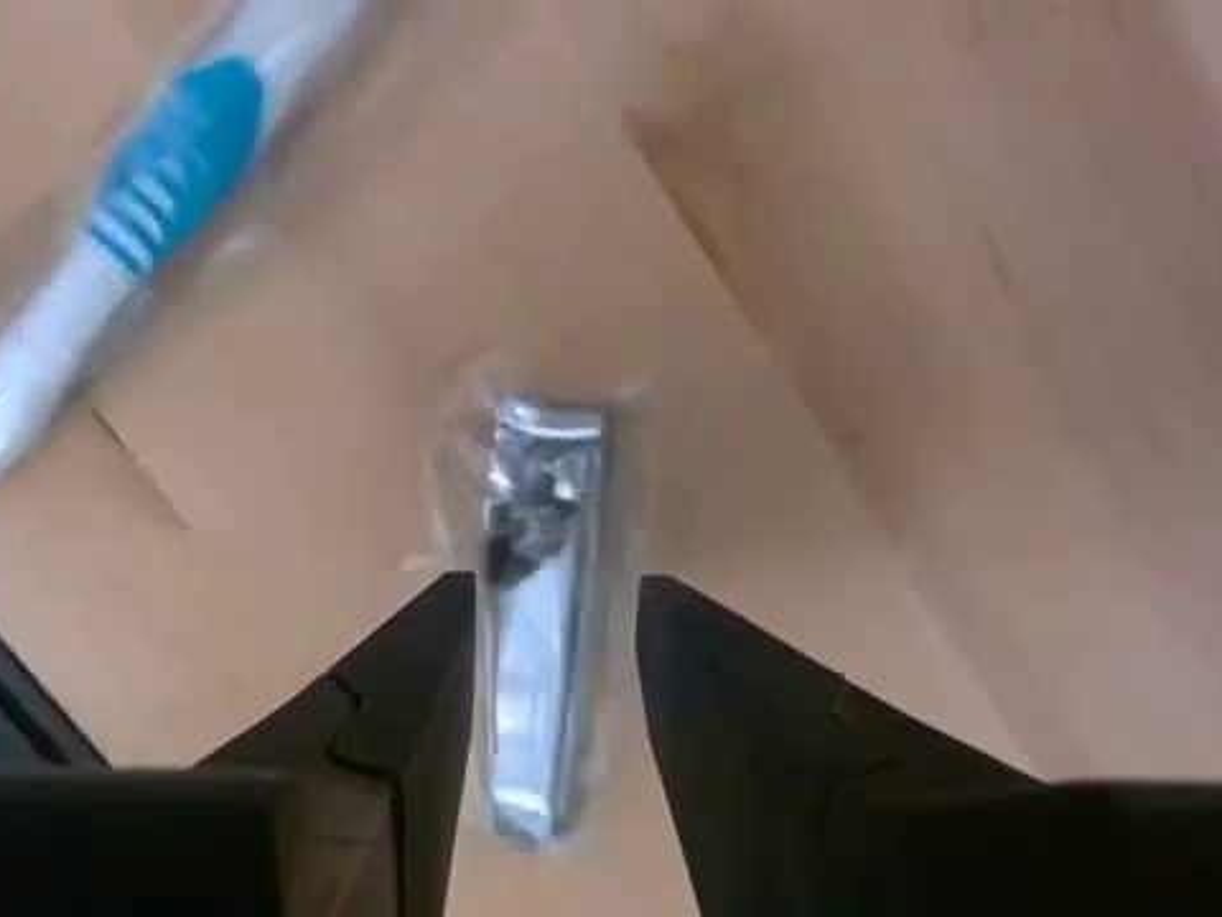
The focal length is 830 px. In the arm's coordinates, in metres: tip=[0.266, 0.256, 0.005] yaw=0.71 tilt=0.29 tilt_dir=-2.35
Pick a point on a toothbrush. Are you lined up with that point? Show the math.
Toothbrush: pixel (197, 141)
Going straight down, the gripper lands at: (580, 582)
Offset right in the picture ≈ -0.048 m
Offset up in the picture ≈ 0.057 m
Picture right, in the arm's axes = (cos(yaw), sin(yaw)) = (cos(0.71), sin(0.71)) = (0.758, 0.652)
Picture up, in the arm's axes = (-sin(yaw), cos(yaw)) = (-0.652, 0.758)
Move = offset right · picture right + offset up · picture up = -0.048 · (0.758, 0.652) + 0.057 · (-0.652, 0.758) = (-0.074, 0.012) m
Goal = tip + move = (0.266, 0.256) + (-0.074, 0.012) = (0.192, 0.268) m
Length of the move = √((-0.074)² + 0.012²) = 0.075 m
Lined up (within 0.02 m)? 0.075 ≥ 0.02, so no
